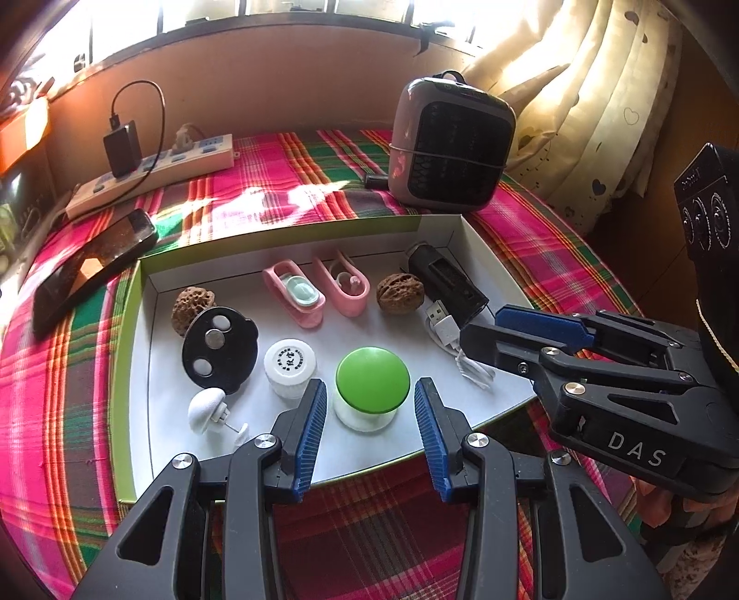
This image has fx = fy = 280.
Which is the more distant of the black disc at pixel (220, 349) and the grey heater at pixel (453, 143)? the grey heater
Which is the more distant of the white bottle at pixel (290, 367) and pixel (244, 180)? pixel (244, 180)
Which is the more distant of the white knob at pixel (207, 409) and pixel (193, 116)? pixel (193, 116)
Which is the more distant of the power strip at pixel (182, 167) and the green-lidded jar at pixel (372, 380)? the power strip
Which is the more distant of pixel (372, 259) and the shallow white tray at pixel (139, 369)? pixel (372, 259)
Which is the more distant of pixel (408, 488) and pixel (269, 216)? pixel (269, 216)
